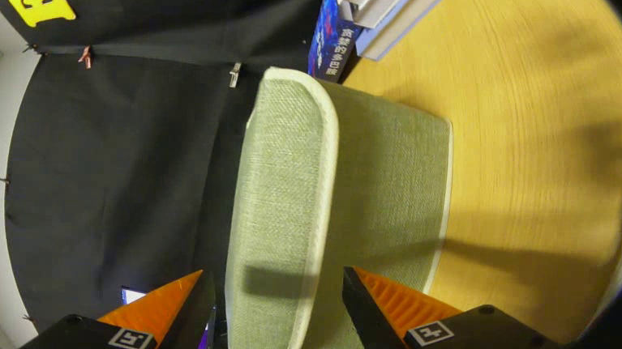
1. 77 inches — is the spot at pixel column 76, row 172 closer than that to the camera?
yes
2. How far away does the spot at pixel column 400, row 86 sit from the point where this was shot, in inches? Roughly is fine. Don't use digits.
twelve inches
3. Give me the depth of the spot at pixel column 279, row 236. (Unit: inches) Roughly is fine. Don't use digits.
six inches
